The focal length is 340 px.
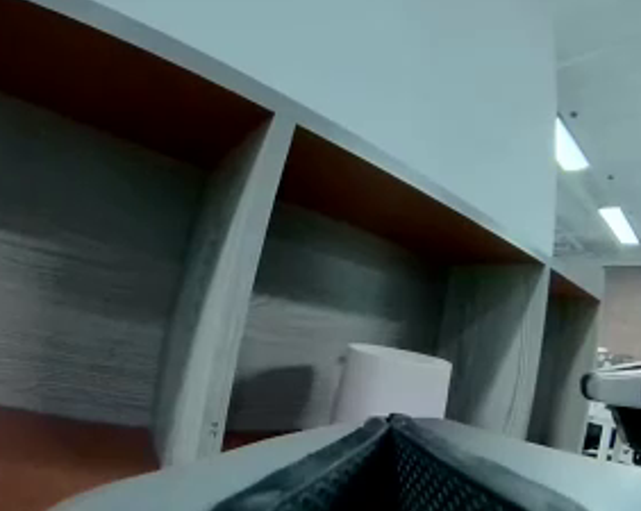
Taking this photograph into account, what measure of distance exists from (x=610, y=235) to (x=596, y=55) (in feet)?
10.81

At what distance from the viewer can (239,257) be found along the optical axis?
0.15 m

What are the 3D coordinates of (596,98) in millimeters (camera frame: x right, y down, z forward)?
(1907, -1120, 1810)

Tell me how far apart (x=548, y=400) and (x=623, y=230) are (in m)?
3.80

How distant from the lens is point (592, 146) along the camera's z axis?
7.568 feet

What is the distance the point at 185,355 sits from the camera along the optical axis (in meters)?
0.19

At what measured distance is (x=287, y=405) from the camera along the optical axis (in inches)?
12.16

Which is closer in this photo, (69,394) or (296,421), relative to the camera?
(69,394)

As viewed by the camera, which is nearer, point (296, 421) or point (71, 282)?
point (71, 282)

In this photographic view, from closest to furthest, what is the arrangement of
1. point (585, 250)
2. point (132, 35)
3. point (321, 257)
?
point (132, 35) → point (321, 257) → point (585, 250)

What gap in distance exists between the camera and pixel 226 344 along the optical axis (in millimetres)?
149

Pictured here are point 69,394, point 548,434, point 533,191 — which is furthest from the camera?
point 533,191

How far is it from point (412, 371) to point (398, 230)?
146 mm

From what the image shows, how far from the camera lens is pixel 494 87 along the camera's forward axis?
517 mm

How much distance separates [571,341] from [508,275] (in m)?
0.26

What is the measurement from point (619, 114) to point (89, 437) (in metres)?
3.08

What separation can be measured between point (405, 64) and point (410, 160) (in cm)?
13.1

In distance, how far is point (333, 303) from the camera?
337mm

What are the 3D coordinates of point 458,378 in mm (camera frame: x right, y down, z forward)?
(162, 150, 377)

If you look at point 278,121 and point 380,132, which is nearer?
point 278,121

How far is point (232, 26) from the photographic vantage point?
0.941 ft

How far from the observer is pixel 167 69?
0.465 feet

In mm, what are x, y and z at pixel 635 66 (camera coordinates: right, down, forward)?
(1906, -1188, 1420)
